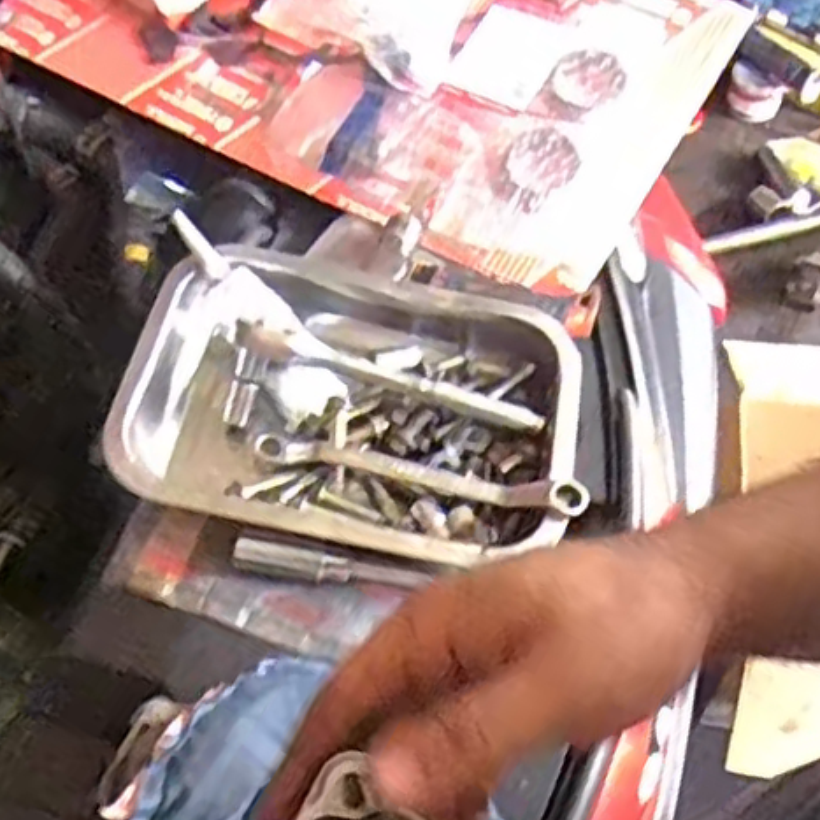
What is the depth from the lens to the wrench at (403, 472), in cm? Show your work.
Opposite edges: (255, 450), (590, 503)
True size across the line of sight ~ 19.3 cm
Size in pixels = sqrt((590 - 255)**2 + (503 - 450)**2) = 339 px
Focal length ~ 1010 px
Depth = focal length * true size / size in pixels = 1010 * 19.3 / 339 = 57.5 cm
